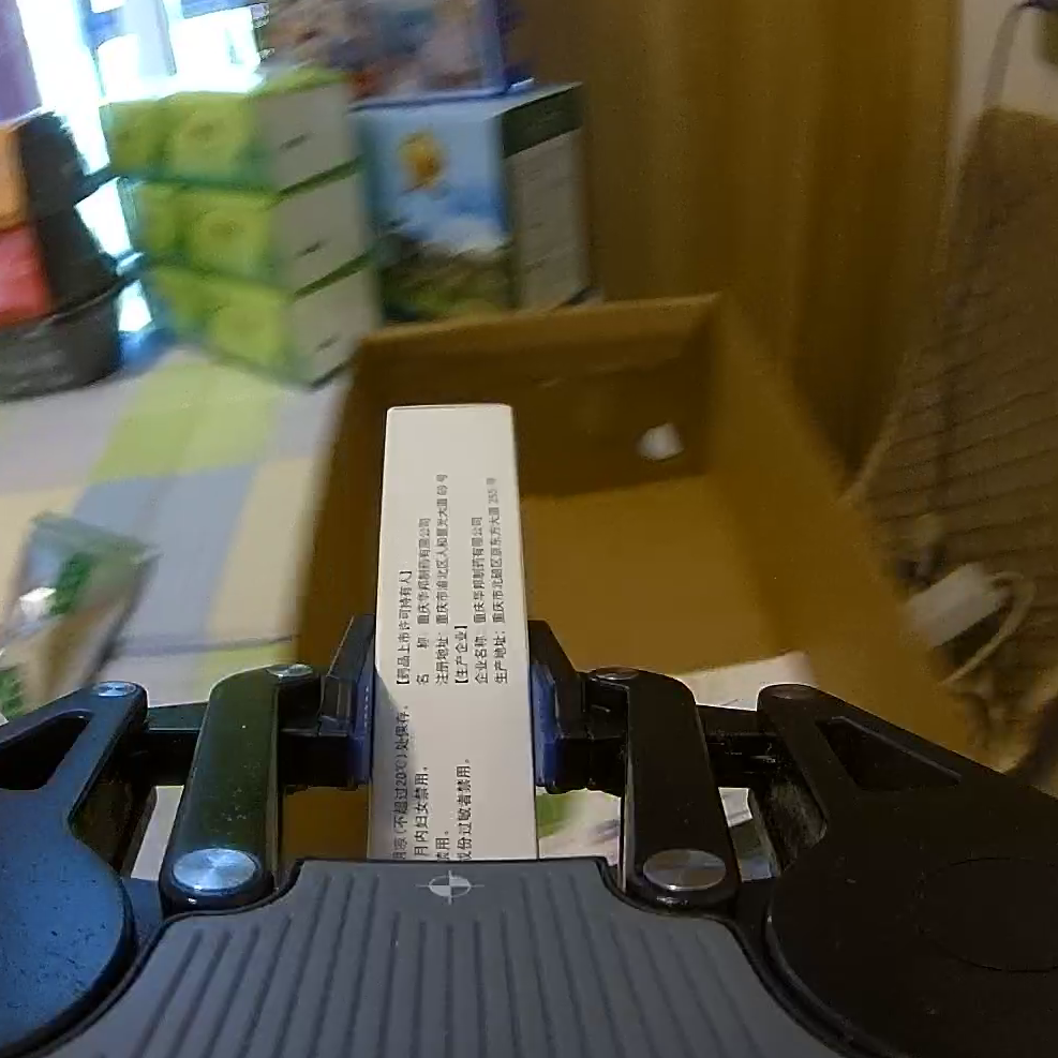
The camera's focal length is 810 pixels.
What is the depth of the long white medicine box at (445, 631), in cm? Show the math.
Real span ≈ 2.4 cm
Endpoints: (374, 631), (527, 631)
Span in the image = 527 - 374 = 153 px
Depth = focal length · real span / span in the image = 810 · 2.4 / 153 = 12.7 cm
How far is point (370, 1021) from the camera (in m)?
0.042
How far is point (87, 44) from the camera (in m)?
1.591
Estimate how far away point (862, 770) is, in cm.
7.4
